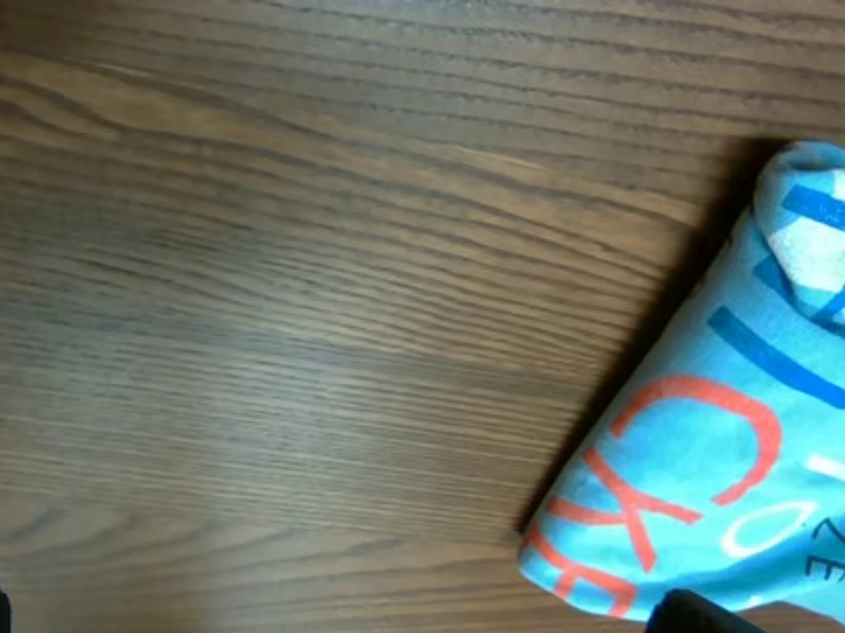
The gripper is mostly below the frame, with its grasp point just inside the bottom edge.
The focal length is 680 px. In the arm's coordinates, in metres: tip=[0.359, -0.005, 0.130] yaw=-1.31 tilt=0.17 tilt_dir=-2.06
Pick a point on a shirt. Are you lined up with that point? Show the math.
Shirt: at (829, 395)
Going straight down, the gripper lands at: (275, 243)
Offset right in the image ≈ 0.189 m
Offset up in the image ≈ -0.049 m
Image right, in the arm's axes = (cos(yaw), sin(yaw)) = (cos(-1.31), sin(-1.31)) = (0.258, -0.966)
Image up, in the arm's axes = (-sin(yaw), cos(yaw)) = (0.966, 0.258)
Move = offset right × image right + offset up × image up = 0.189 × (0.258, -0.966) + (-0.049) × (0.966, 0.258) = (0.001, -0.195) m
New position = tip + move = (0.359, -0.005) + (0.001, -0.195) = (0.360, -0.200) m
Distance to move = √(0.001² + (-0.195)²) = 0.195 m
Lined up (within 0.02 m)? 0.195 ≥ 0.02, so no
